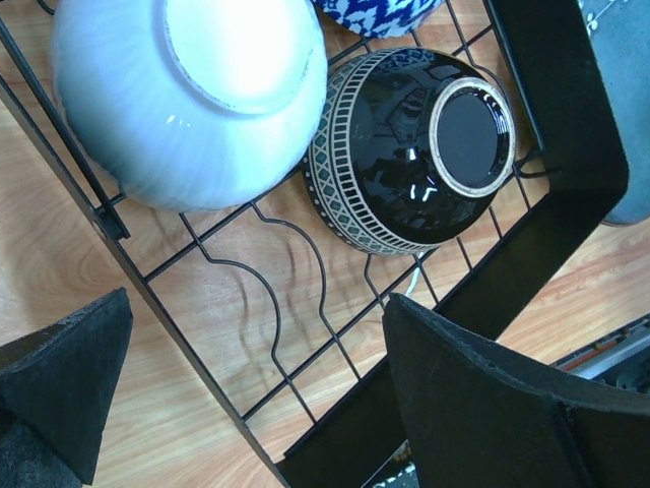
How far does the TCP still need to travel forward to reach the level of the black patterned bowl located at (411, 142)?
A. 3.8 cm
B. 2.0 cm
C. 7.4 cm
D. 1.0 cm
C. 7.4 cm
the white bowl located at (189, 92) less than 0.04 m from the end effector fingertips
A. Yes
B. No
B. No
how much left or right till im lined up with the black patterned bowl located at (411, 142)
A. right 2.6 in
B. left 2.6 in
A. right 2.6 in
